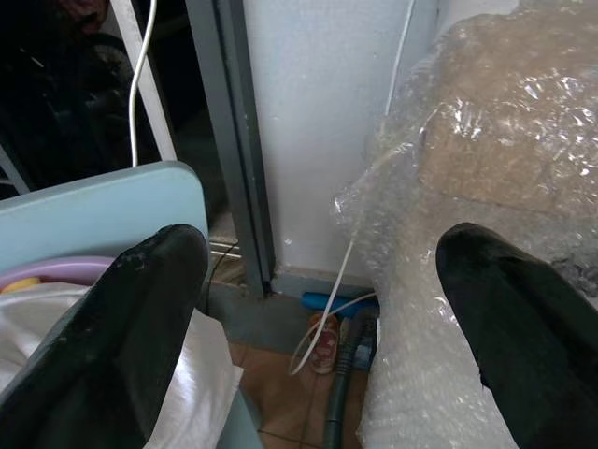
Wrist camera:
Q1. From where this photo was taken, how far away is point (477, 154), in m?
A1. 0.144 m

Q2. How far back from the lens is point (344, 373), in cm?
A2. 89.2 cm

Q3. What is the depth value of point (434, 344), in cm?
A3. 20.5 cm

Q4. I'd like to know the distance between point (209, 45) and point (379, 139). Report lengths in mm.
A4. 589 mm

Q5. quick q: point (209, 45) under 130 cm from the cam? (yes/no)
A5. yes

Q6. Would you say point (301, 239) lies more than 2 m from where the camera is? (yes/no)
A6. no

